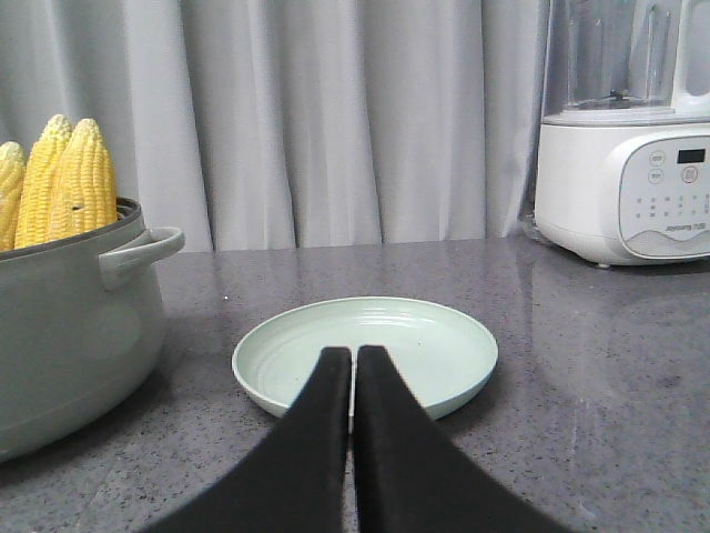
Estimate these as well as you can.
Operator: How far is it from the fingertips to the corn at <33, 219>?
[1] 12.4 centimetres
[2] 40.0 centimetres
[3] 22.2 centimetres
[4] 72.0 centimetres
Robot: 2
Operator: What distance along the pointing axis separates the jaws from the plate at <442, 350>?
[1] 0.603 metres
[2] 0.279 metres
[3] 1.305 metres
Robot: 2
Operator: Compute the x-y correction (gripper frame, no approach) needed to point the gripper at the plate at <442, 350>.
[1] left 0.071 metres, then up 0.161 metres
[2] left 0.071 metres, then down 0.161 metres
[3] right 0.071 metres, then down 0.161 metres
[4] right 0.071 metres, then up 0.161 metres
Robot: 3
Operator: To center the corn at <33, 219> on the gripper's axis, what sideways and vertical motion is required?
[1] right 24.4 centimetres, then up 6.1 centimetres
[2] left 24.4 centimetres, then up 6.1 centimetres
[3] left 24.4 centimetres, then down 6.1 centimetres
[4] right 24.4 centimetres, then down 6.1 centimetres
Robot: 3
